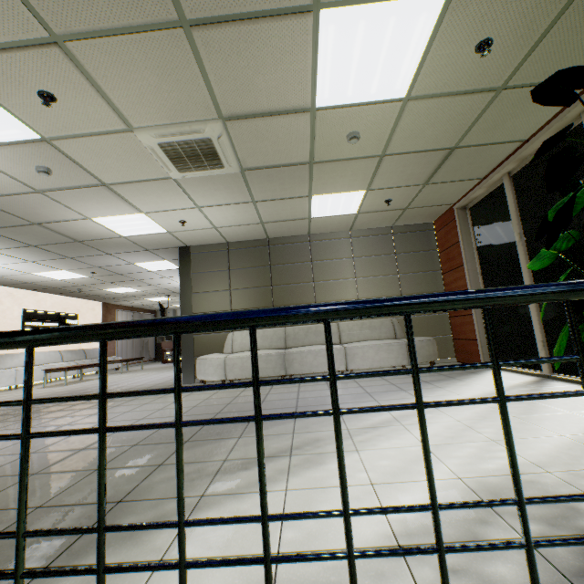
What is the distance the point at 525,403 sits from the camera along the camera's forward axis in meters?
3.00

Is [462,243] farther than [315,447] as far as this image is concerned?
Yes

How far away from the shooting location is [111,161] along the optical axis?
3758 millimetres

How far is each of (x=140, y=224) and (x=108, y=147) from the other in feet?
7.78

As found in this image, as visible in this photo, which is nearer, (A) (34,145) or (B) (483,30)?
(B) (483,30)

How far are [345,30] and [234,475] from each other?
3.47 m

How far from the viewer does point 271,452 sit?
2.30 meters

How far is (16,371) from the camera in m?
8.84

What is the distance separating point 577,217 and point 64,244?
8.96 m

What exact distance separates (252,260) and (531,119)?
5.43 meters

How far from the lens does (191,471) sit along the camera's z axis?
2.08 metres

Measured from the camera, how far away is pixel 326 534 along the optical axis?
1308mm

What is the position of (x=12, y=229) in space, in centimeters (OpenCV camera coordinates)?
(-522, -117, 545)

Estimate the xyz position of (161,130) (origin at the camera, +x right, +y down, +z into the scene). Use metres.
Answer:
(-1.46, -1.79, 3.25)

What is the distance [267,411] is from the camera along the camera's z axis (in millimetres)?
3561

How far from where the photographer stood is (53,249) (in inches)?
262

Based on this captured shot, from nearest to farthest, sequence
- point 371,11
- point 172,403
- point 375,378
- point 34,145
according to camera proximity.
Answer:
point 371,11
point 34,145
point 172,403
point 375,378

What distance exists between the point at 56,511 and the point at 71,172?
12.9 feet

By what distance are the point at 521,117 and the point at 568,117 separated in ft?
1.62

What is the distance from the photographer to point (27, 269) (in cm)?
799

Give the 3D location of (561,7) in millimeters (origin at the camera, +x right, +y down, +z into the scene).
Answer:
(2155, -2272, 2334)

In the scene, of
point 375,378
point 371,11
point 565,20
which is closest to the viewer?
point 371,11

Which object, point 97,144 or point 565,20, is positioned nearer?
point 565,20
